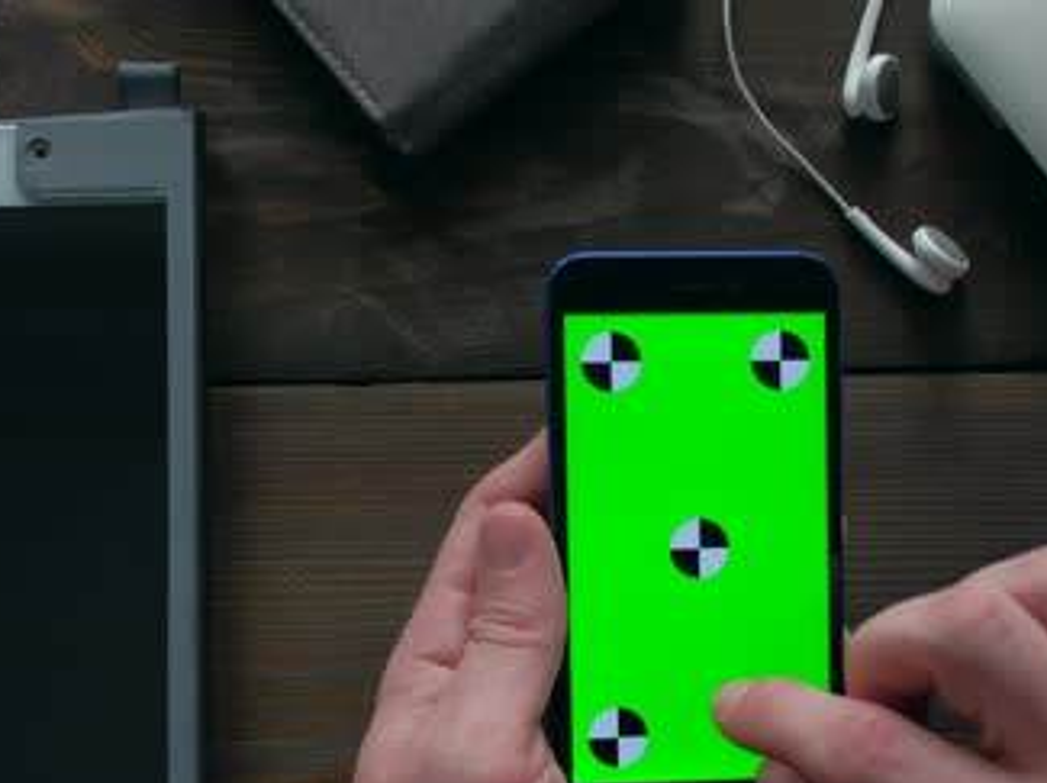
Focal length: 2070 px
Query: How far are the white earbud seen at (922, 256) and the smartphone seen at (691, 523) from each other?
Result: Best guess: 9.6 centimetres.
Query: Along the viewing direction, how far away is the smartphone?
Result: Somewhere near 49.7 centimetres.
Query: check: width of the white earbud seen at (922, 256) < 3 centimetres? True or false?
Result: true
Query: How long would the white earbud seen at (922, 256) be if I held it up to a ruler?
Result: Probably 3.3 centimetres.
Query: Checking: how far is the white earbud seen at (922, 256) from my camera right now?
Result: That's 52.8 centimetres.
